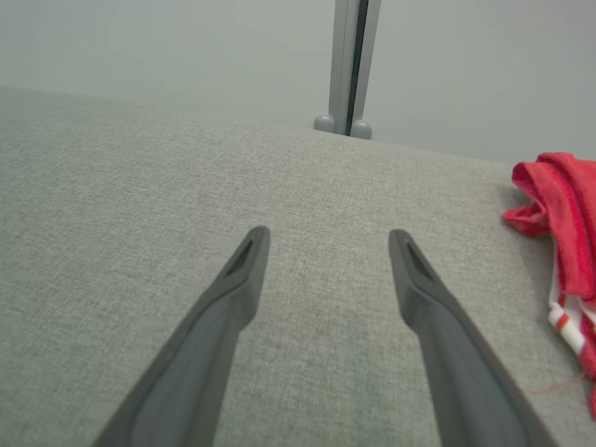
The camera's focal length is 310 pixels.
<question>So how far away from us is point (437,361) in this picture (meters)?</question>
<answer>0.067</answer>
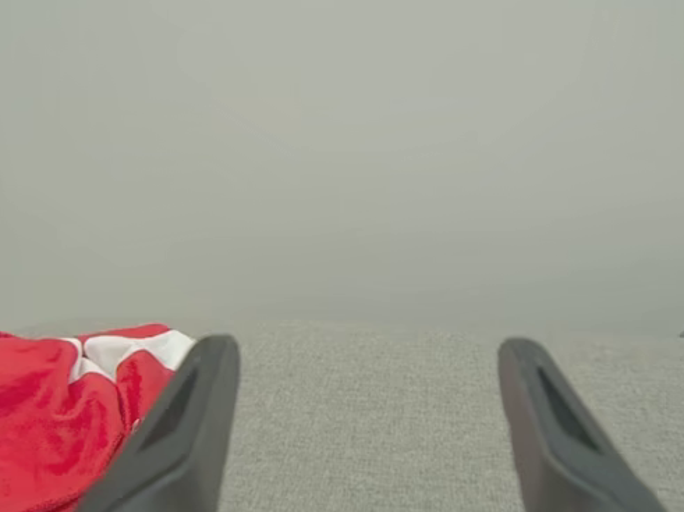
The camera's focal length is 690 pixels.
<question>So how far away from us is point (424,63) in this picture (meters)?</question>
<answer>0.682</answer>
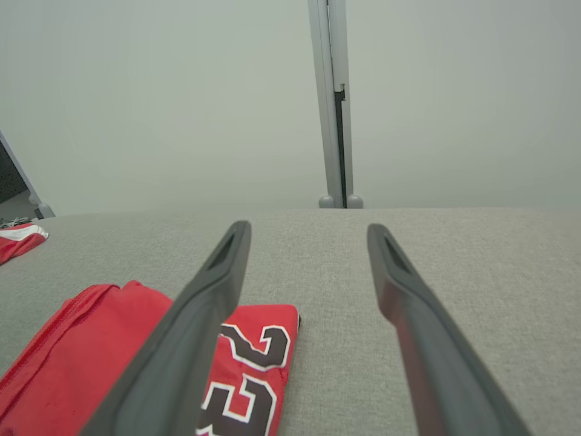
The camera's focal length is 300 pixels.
<question>So how far away from us is point (512,162) in this picture (meters)?</question>
<answer>0.578</answer>
